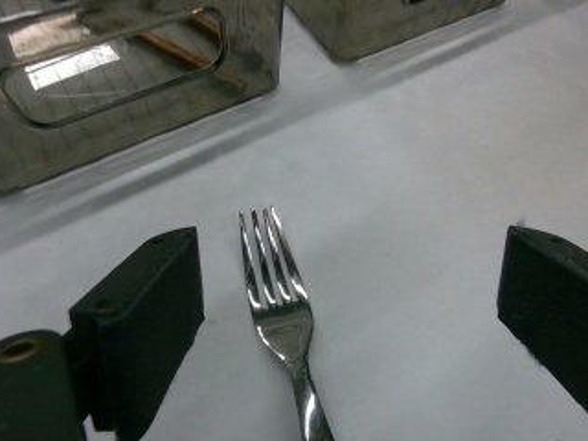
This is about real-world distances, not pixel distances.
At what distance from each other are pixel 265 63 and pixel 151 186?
0.08m

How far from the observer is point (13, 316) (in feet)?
0.53

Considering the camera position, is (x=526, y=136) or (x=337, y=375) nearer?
(x=337, y=375)

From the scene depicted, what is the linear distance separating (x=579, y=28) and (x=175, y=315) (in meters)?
0.34

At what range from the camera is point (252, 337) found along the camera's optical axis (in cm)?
16.2

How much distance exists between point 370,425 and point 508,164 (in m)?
0.15

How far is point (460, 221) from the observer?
19.3 centimetres

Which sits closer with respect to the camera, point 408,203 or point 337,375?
point 337,375

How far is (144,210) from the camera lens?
18.5cm

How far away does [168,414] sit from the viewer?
0.484 ft

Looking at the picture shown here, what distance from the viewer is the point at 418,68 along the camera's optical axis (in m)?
0.24

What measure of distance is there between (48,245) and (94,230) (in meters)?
0.02

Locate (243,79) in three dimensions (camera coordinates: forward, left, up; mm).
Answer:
(201, 25, 70)

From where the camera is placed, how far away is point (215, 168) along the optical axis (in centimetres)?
19.8

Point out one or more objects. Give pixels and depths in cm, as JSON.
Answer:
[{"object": "fork", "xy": [280, 311], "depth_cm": 16.5}]

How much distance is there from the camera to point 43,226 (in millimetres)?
178

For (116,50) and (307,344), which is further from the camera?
(116,50)

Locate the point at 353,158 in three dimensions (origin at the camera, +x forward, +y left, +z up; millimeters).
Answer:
(206, -31, 32)
